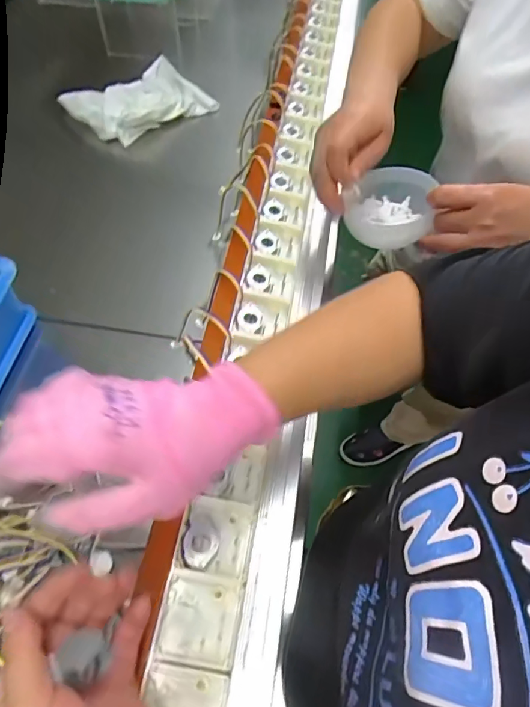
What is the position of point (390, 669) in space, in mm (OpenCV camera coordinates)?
(60, 150, 225)

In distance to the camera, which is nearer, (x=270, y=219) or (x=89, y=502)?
(x=89, y=502)

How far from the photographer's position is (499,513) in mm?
205

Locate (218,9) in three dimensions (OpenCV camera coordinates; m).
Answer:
(-0.123, -0.906, 1.249)

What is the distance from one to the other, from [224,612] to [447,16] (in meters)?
0.66

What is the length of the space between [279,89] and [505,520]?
2.013 ft

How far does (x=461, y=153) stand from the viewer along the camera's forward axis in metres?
0.52

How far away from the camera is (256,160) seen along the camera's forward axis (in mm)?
531

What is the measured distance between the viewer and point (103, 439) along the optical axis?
224 millimetres

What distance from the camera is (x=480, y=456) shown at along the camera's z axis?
22.3 cm

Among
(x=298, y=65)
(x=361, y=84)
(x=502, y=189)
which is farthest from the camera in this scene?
(x=298, y=65)

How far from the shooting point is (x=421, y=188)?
49.3cm

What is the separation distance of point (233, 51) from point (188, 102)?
0.59 meters

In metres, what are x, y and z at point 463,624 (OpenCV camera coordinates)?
(0.083, 0.113, 0.197)

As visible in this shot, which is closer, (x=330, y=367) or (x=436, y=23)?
(x=330, y=367)

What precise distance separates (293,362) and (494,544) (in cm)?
14.4

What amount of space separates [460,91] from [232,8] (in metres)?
1.00

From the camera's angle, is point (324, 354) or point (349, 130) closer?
point (324, 354)

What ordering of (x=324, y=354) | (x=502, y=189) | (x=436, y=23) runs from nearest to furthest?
(x=324, y=354) → (x=502, y=189) → (x=436, y=23)

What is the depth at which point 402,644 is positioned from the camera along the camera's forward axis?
22.1cm

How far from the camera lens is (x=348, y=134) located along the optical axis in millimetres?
411

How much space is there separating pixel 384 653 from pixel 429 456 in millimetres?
101

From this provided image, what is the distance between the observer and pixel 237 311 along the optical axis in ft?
1.45
